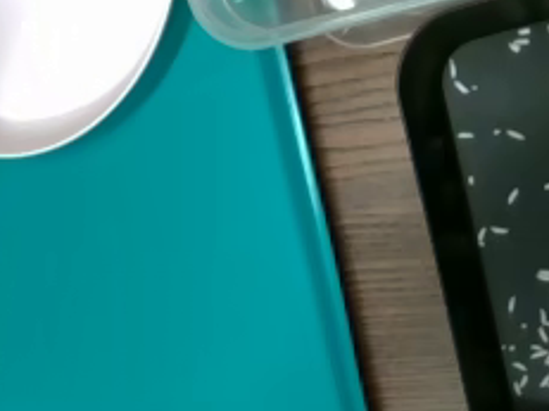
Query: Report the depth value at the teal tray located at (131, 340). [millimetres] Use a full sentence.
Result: Seen from the camera, the teal tray located at (131, 340) lies at a depth of 369mm.
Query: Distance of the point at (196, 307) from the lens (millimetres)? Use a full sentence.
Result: The point at (196, 307) is at a depth of 354mm.
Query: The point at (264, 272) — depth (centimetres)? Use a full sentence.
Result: The distance between the lens and the point at (264, 272) is 33.9cm.
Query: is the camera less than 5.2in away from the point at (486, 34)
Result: no
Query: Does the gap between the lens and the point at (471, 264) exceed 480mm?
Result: no
